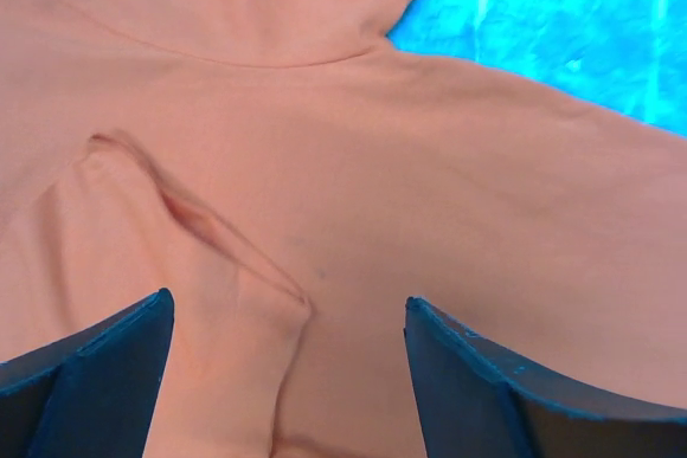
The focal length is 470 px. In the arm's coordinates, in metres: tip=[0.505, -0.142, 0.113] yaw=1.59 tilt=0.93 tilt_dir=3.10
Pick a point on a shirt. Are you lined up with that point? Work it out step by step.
Shirt: pixel (283, 236)
Spot straight below the gripper: (281, 292)
Gap right in the image ≈ 0.001 m
Gap up in the image ≈ 0.029 m
Image right, in the arm's axes = (cos(yaw), sin(yaw)) = (cos(1.59), sin(1.59)) = (-0.019, 1.000)
Image up, in the arm's axes = (-sin(yaw), cos(yaw)) = (-1.000, -0.019)
Move = gap right · image right + gap up · image up = 0.001 · (-0.019, 1.000) + 0.029 · (-1.000, -0.019) = (-0.029, 0.000) m
Target = tip + move = (0.505, -0.142) + (-0.029, 0.000) = (0.476, -0.142) m
Distance to move = √((-0.029)² + 0.000²) = 0.029 m
Lined up (within 0.02 m)? 0.029 ≥ 0.02, so no
